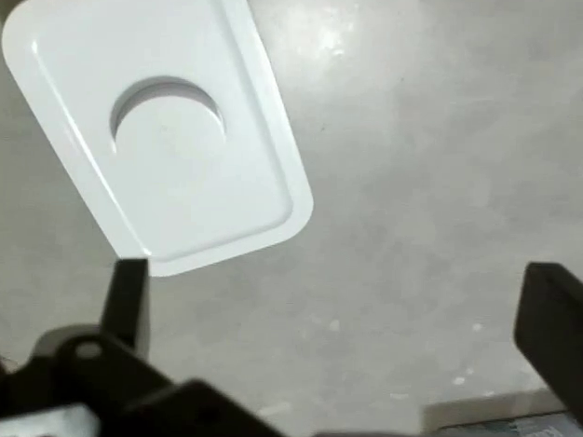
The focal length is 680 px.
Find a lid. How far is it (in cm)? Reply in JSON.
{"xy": [90, 21], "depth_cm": 28.4}
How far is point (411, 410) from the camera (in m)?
0.50
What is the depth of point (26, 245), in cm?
39.3
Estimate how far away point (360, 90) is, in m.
0.34
